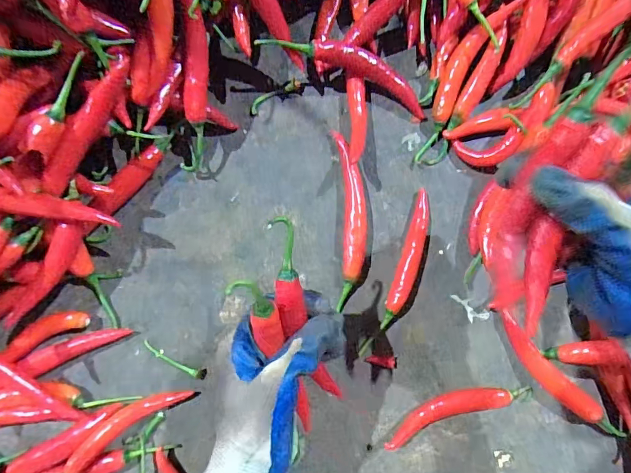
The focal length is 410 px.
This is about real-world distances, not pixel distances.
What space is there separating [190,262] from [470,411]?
11.88 inches

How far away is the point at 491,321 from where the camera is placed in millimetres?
388

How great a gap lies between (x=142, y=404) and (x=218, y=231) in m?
0.171

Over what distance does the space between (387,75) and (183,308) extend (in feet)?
0.967

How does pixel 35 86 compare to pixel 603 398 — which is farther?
pixel 603 398

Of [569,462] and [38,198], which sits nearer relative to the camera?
[38,198]

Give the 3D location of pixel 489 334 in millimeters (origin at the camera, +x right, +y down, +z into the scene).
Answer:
(171, 96, 388)

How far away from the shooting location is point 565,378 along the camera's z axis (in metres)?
0.370

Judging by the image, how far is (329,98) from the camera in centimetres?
40.5

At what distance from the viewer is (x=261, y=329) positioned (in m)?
0.269

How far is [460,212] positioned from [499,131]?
0.276 feet

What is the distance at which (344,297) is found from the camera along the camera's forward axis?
1.261ft

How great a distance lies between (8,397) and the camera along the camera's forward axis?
0.377 meters

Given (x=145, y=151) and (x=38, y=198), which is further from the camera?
(x=145, y=151)

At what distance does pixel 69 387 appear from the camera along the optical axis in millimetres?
380

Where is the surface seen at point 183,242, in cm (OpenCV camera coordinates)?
(-12.6, 0.6, 40.0)

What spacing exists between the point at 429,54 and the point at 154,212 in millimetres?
311

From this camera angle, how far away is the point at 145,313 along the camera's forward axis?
0.397m

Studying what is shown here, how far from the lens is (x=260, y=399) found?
25.9cm

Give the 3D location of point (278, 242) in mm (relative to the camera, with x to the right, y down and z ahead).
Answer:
(-35, 6, 396)

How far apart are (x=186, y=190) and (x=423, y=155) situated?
0.769 ft
